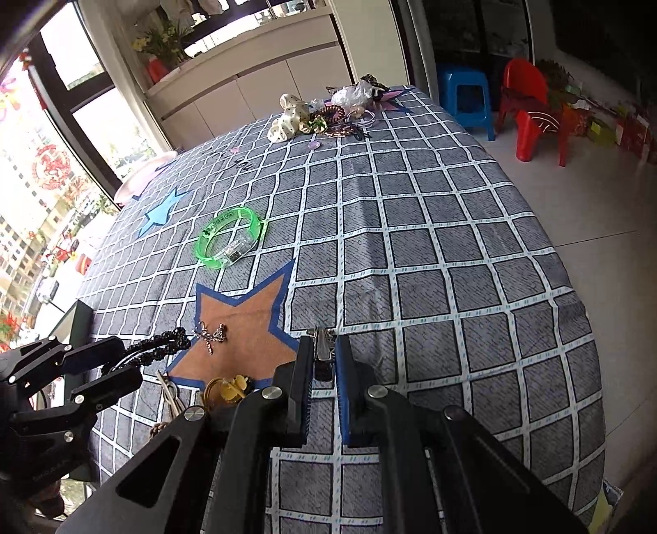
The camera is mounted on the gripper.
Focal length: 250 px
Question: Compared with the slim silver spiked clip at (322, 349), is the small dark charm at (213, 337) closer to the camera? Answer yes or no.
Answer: no

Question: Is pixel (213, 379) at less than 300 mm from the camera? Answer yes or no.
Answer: yes

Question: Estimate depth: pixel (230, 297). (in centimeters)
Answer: about 21.0 cm

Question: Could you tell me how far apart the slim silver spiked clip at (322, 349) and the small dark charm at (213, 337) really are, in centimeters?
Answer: about 11.3 cm

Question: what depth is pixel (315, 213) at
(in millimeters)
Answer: about 238 mm

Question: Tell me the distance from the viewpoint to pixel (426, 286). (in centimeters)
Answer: about 16.4 cm

